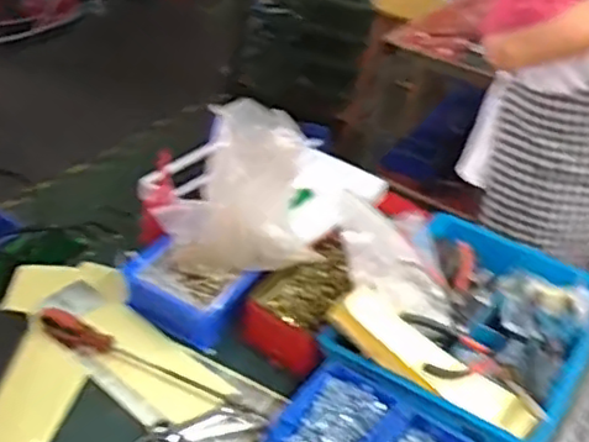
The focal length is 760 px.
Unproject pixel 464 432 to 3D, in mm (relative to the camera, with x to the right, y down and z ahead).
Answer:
(191, 237, 858)

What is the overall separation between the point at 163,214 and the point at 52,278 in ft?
0.615

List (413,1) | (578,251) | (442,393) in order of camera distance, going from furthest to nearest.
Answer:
(413,1), (578,251), (442,393)

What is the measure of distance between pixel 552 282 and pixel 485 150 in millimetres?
300

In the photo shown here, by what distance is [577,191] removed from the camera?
1.269 m

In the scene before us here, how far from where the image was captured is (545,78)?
1.178 metres

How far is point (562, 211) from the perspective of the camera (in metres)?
1.288

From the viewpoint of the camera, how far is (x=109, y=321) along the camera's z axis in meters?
0.996

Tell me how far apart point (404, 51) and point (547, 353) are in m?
1.193

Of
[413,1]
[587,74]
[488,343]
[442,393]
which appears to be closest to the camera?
[442,393]

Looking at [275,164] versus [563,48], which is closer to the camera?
[275,164]

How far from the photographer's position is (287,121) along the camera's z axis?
1.021m

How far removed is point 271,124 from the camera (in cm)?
101.3

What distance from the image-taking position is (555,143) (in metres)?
1.241

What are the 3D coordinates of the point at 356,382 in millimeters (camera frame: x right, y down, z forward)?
(73, 191, 900)

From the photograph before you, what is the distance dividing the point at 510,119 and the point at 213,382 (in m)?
0.665

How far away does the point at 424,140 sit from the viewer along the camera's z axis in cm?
238.1

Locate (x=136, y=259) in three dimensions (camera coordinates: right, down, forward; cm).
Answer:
(-22.0, 5.4, 104.3)

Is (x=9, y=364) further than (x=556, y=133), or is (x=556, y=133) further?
(x=556, y=133)

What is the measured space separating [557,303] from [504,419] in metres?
0.222

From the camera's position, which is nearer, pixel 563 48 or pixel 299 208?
pixel 563 48

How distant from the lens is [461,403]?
0.891m

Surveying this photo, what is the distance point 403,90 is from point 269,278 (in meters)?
1.672
